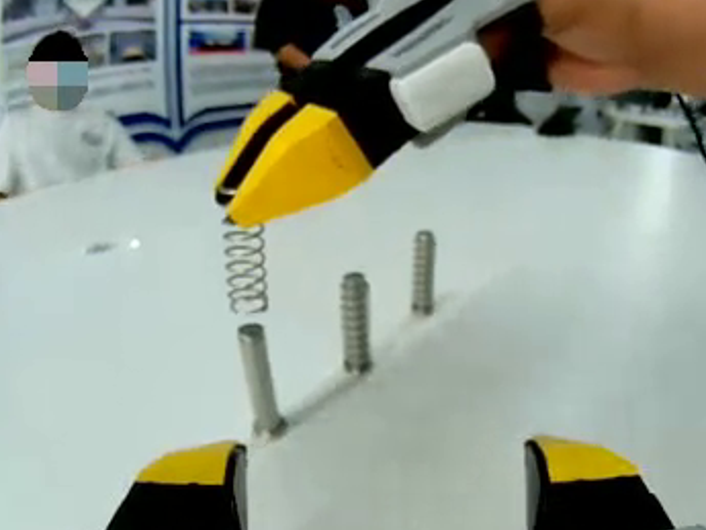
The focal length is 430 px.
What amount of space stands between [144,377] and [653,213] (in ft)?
2.07

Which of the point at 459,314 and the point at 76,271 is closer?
the point at 459,314

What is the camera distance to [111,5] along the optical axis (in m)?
1.59

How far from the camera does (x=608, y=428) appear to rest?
18.2 cm

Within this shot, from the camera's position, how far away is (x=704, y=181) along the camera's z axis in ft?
2.38

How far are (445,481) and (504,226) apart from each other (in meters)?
0.36

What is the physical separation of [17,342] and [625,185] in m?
0.88

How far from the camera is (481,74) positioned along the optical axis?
0.12 metres

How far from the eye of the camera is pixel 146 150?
6.684 feet

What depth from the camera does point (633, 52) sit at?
0.485 feet

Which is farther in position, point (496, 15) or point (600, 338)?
point (600, 338)

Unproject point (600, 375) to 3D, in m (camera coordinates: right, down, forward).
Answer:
(0.145, 0.068, 0.221)

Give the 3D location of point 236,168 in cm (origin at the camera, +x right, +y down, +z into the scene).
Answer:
(-4.4, -3.6, 15.7)

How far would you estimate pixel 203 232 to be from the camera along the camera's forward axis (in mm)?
476

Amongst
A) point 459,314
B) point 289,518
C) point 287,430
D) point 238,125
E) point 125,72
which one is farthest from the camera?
point 238,125

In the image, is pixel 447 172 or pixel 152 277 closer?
pixel 152 277

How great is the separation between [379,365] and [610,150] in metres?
1.14

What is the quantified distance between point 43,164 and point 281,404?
1.15m

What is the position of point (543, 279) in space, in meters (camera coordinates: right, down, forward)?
(0.161, 0.013, 0.344)

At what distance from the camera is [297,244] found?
432mm

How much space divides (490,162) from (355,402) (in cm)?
71.8

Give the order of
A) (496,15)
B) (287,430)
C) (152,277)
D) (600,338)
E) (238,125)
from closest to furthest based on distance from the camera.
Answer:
(496,15) → (287,430) → (600,338) → (152,277) → (238,125)

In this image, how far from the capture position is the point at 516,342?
0.26 meters
